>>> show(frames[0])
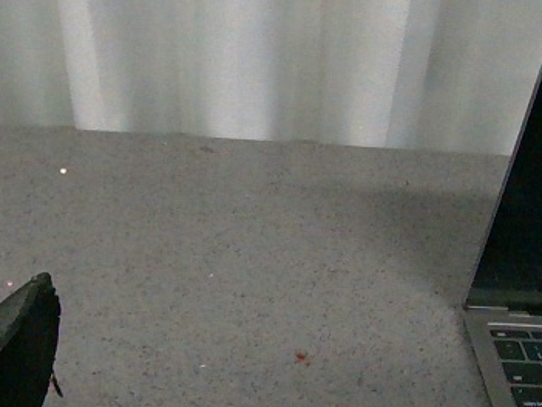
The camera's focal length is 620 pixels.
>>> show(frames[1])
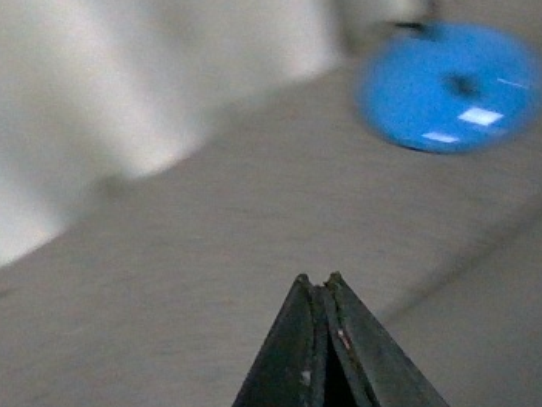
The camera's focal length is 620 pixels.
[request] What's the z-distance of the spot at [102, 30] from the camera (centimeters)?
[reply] 41.6
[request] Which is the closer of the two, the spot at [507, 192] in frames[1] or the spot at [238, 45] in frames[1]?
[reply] spot at [507, 192] in frames[1]
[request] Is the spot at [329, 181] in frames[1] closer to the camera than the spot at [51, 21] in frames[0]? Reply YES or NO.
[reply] YES
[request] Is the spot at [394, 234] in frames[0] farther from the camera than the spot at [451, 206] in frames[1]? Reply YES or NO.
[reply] YES
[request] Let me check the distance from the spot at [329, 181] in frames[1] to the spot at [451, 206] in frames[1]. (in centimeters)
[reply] 9.4
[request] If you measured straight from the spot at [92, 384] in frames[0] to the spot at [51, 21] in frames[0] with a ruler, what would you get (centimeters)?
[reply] 36.5
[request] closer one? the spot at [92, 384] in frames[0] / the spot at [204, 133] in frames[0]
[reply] spot at [92, 384] in frames[0]
